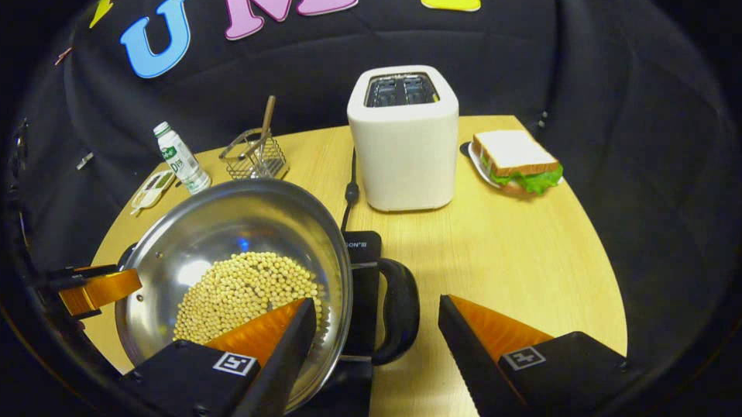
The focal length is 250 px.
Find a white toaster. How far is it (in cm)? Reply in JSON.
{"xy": [388, 108], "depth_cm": 24.7}
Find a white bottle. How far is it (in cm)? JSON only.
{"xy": [177, 156], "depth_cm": 40.2}
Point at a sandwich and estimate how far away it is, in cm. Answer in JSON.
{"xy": [522, 170], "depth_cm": 30.1}
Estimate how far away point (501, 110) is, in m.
0.679
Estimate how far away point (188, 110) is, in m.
0.629
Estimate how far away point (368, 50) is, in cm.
55.0
